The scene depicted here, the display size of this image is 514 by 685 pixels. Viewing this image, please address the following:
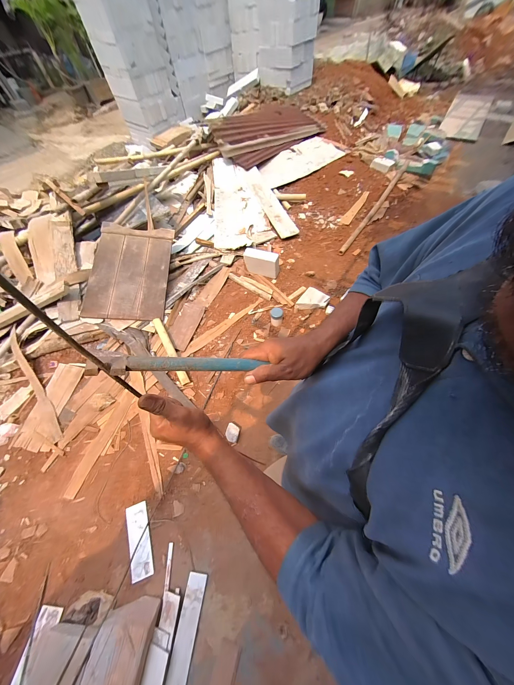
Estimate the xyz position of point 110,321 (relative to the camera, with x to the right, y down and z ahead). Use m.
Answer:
(-1.040, -0.152, 1.580)

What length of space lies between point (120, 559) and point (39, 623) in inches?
13.40

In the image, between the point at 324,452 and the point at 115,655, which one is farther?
the point at 115,655

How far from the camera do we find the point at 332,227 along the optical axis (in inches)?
85.69

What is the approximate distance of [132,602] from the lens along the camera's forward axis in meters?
0.940

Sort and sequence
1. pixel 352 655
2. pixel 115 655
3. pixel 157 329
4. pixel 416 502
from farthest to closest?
pixel 157 329, pixel 115 655, pixel 352 655, pixel 416 502

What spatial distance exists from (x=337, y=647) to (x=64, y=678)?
1.395m

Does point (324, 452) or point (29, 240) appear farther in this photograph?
point (29, 240)

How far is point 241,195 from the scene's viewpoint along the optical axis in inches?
90.37

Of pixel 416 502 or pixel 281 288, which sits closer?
pixel 416 502

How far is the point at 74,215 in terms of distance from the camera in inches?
73.51

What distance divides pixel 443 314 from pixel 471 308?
0.67 inches

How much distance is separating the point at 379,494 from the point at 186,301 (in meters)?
1.784

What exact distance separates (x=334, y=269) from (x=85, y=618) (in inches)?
97.62

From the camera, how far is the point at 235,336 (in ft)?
5.393

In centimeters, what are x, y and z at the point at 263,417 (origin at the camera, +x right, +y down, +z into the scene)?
(4.2, 46.2, 137.2)

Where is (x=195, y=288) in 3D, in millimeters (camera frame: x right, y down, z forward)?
(-515, -451, 1866)

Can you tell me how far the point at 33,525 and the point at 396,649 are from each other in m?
1.676

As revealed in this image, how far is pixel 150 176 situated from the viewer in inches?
79.72

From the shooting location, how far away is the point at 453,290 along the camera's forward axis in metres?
0.192

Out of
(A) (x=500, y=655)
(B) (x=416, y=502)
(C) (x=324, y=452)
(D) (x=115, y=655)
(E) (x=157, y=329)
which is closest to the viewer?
(A) (x=500, y=655)

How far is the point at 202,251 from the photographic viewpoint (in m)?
2.026

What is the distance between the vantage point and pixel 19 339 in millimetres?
1549
